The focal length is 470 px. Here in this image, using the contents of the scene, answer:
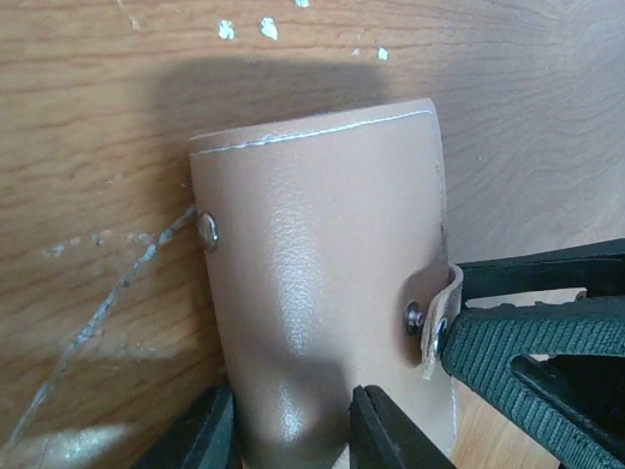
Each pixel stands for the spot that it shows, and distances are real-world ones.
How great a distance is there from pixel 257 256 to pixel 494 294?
101 millimetres

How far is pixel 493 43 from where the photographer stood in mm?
195

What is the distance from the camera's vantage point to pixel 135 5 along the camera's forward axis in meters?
0.08

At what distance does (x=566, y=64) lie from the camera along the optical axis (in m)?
0.27

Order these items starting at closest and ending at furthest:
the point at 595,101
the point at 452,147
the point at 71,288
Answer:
the point at 71,288 < the point at 452,147 < the point at 595,101

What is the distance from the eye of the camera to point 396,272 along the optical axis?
0.355 ft

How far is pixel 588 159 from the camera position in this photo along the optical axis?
1.060 feet

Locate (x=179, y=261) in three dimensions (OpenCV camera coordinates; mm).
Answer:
(-25, 5, 88)

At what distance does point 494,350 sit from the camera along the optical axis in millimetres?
115

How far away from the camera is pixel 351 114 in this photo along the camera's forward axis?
92mm

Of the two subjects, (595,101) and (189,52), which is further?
(595,101)

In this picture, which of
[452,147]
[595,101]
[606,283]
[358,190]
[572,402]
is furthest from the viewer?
[595,101]

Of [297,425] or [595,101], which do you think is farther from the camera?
[595,101]

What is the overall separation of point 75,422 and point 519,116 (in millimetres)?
216

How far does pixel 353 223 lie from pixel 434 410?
0.222 feet

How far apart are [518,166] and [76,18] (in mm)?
202

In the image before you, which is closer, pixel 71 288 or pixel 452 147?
pixel 71 288

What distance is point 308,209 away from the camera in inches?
3.31

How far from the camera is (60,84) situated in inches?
2.75

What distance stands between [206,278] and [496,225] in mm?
154

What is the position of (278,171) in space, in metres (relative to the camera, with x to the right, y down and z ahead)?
(-0.006, -0.011, 0.079)

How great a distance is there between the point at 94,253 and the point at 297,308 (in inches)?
1.41

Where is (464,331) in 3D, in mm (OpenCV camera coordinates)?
(37, 24, 116)
